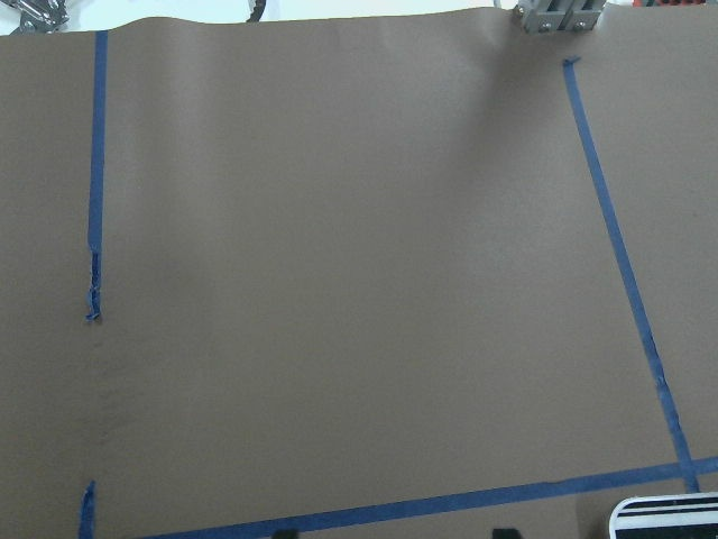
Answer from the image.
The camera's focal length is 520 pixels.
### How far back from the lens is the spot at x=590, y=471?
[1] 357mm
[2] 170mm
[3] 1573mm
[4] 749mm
1

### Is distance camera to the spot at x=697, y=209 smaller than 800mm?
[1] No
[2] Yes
2

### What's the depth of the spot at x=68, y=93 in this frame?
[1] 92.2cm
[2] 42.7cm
2

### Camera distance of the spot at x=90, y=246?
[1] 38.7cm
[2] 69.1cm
1

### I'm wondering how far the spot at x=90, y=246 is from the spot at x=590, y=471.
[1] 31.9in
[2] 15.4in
2

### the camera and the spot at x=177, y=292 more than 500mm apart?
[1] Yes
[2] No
2

